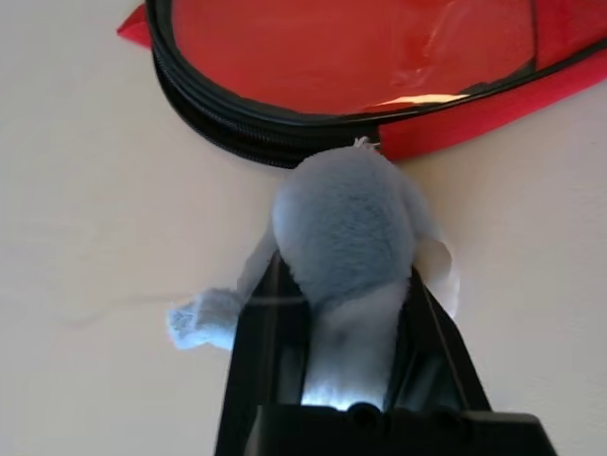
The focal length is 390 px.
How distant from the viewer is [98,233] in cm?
18.7

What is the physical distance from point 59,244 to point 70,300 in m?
0.029

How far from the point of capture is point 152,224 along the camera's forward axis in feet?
0.588

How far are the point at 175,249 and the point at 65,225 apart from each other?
0.212ft

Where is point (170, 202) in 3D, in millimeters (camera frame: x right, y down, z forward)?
(-61, -12, 179)

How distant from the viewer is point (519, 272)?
14.8 cm

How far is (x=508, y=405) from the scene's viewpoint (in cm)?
14.1

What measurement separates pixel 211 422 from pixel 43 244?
123 millimetres

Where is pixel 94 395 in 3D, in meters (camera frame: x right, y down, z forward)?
(-0.095, 0.076, 0.175)

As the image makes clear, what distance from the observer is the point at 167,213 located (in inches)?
7.02

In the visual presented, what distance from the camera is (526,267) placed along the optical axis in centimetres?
14.7

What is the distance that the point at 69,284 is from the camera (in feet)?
0.617

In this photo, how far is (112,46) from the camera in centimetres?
19.8

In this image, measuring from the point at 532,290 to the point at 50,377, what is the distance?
21.4cm

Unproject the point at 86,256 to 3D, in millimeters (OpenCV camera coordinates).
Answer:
(-105, 14, 188)

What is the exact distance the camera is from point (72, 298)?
186mm

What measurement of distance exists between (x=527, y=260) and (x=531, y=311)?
1.9cm

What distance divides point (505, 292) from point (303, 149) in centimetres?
9.6
